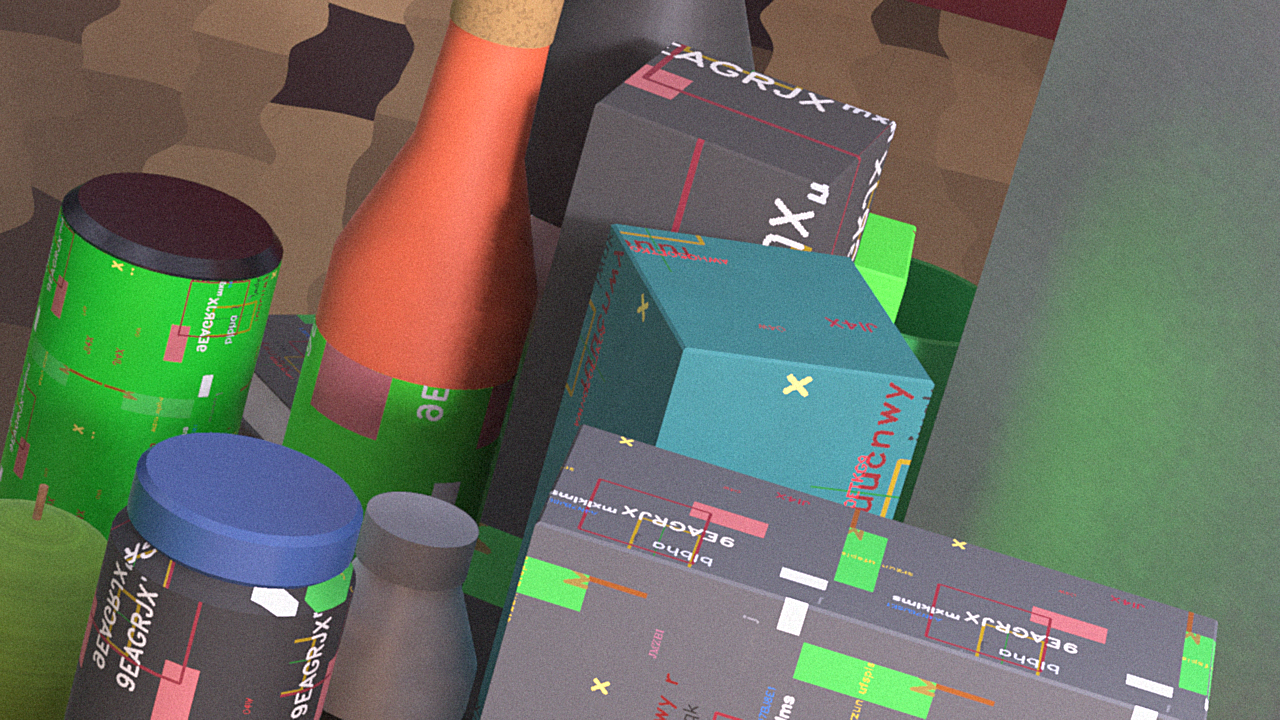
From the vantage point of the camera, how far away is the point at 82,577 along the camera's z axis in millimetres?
1380

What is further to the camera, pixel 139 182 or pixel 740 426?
pixel 139 182

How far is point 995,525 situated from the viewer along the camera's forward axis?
1.48 m

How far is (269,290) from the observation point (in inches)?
57.29

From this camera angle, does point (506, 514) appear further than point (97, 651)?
Yes

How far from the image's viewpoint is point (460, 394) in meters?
1.42

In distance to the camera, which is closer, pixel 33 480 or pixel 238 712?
pixel 238 712

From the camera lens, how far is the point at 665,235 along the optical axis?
1.32m

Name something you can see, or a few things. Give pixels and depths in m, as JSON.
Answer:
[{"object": "can", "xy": [136, 336], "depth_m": 1.436}]

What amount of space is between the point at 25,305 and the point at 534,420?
0.34m

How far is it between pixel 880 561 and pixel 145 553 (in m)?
0.19

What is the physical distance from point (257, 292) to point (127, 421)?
53mm

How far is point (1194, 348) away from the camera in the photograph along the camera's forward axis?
1394 millimetres

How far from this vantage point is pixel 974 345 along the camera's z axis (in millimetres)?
1498

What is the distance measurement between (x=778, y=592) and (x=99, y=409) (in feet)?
1.11

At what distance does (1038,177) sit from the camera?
1472 mm

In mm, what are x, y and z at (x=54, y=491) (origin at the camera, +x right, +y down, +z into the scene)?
(-171, 38, 1460)

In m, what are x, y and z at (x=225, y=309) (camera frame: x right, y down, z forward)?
(-0.119, -0.015, 1.440)
